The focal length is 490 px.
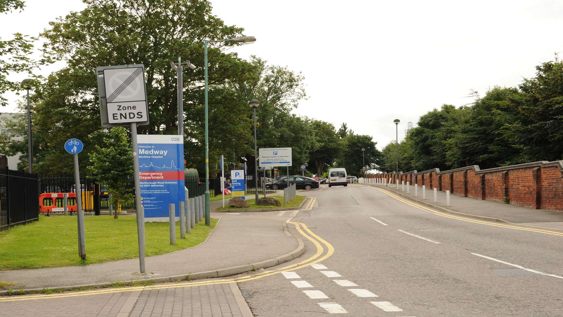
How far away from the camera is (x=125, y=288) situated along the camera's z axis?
7750 millimetres

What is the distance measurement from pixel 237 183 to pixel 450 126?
3155 cm

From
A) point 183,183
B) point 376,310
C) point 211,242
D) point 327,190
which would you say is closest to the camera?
point 376,310

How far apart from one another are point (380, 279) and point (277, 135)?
46.0 metres

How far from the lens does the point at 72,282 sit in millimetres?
8047

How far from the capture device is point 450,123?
5344 centimetres

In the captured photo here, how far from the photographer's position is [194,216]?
58.4 ft

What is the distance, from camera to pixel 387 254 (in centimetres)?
1117

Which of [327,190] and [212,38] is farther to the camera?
[327,190]

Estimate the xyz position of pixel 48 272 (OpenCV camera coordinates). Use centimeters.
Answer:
(-430, 210, 898)

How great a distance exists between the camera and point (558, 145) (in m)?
26.8

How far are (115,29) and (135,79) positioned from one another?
25.4m

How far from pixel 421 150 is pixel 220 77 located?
34.6 metres

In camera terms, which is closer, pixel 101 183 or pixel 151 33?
pixel 101 183

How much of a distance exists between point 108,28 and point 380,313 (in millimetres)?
30745

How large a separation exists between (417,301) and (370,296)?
2.24 feet

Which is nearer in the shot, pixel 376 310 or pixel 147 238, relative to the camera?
pixel 376 310

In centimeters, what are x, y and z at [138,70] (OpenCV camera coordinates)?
(-255, -156, 869)

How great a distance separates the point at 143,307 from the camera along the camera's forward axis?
6332 millimetres

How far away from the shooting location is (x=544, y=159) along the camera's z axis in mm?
27641

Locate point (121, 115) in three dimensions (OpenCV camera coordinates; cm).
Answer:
(-284, -76, 862)

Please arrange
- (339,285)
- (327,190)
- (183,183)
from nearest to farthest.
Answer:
(339,285) < (183,183) < (327,190)

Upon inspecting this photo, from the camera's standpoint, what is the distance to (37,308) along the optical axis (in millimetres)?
6379
